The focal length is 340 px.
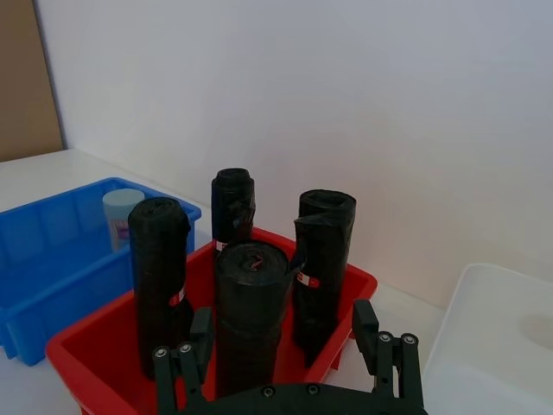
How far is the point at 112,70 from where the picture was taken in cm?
61.9

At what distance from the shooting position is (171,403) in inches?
4.59

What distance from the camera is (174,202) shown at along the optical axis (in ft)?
0.828

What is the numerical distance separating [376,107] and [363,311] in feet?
0.954

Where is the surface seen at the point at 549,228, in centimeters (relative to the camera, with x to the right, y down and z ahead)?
(26.9, 2.0, 33.0)

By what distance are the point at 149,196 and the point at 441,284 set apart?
395 millimetres

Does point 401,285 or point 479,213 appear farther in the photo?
point 401,285

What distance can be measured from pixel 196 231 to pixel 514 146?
428 millimetres

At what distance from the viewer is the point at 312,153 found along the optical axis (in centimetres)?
45.1

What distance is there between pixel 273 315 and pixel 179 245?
0.093 m

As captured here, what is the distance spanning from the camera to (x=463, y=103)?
334 mm

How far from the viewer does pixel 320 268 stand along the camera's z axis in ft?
0.955

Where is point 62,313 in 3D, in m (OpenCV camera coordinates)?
(-0.195, 0.097, 0.310)

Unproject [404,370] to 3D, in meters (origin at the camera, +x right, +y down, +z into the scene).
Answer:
(0.049, 0.061, 0.127)

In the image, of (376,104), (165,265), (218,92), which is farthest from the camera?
(218,92)

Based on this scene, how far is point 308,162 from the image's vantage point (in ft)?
1.511

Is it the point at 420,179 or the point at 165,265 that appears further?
the point at 420,179

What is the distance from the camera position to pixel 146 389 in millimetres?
295

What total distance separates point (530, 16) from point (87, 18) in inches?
26.10

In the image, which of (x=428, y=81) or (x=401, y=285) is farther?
(x=401, y=285)

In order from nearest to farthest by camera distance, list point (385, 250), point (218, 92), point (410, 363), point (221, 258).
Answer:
point (410, 363) < point (221, 258) < point (385, 250) < point (218, 92)

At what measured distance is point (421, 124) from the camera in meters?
0.364

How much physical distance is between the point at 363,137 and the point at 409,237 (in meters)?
0.134
